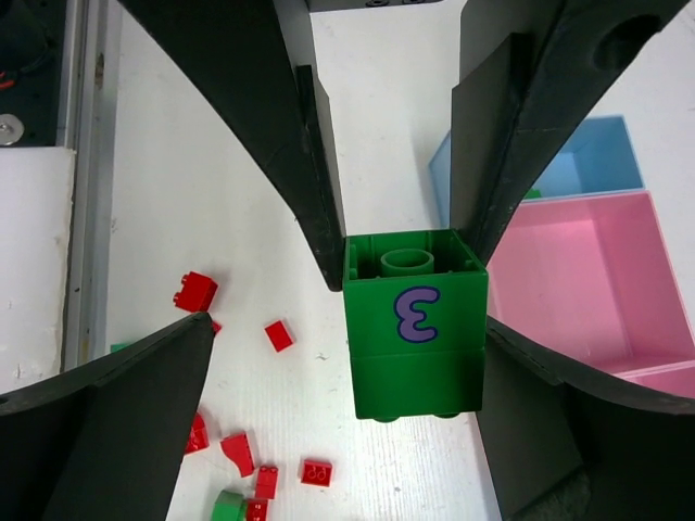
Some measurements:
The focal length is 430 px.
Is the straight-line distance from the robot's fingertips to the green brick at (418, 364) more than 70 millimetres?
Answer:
No
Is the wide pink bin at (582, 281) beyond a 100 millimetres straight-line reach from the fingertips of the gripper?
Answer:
Yes
